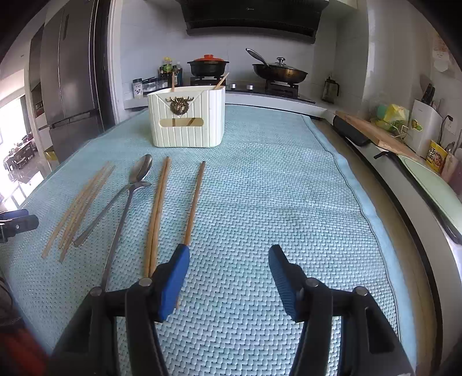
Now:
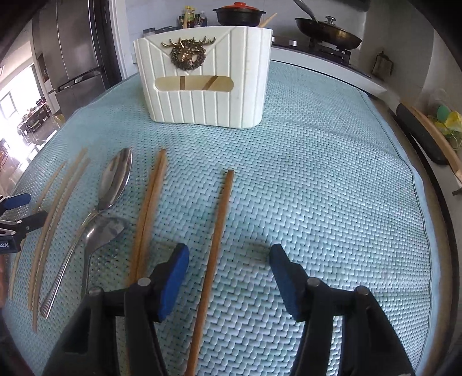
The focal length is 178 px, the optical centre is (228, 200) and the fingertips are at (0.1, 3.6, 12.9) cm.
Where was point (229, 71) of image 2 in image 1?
[201, 115]
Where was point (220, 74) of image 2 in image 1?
[196, 117]
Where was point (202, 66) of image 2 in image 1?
[187, 113]
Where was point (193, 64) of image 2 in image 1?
[182, 111]
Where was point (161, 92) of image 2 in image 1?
[163, 128]
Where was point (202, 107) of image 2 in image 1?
[186, 136]
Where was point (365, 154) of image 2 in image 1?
[290, 152]
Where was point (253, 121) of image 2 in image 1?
[215, 143]
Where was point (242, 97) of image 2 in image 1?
[208, 129]
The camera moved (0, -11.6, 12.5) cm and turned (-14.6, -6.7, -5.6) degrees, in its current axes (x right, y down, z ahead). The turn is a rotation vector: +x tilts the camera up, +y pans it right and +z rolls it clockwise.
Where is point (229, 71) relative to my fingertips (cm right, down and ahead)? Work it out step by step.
Match in image 1: (201, 115)
Lens distortion: too large to triangulate
Depth ≈ 14.3 cm
Right of the camera ≈ 0.1 cm
Down from the camera ≈ -12.8 cm
From the fingertips = (right, down, depth) - fingertips = (0.1, -12.8, 14.3) - (0.1, 3.6, 12.9) = (0.0, -16.4, 1.4) cm
If I closed now, would that point be between the fingertips? no
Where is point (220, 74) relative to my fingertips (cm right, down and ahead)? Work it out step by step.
Match in image 1: (196, 117)
Lens distortion: too large to triangulate
Depth ≈ 14.7 cm
Right of the camera ≈ -0.8 cm
Down from the camera ≈ -12.6 cm
From the fingertips = (right, down, depth) - fingertips = (-0.8, -12.6, 14.7) - (0.1, 3.6, 12.9) = (-0.9, -16.2, 1.8) cm
If I closed now, would that point be between the fingertips? no
